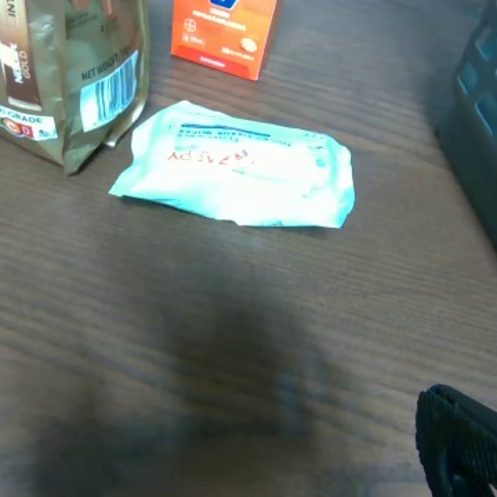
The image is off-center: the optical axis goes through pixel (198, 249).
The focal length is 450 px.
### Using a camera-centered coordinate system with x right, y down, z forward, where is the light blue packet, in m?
(0.028, -0.040, 0.234)

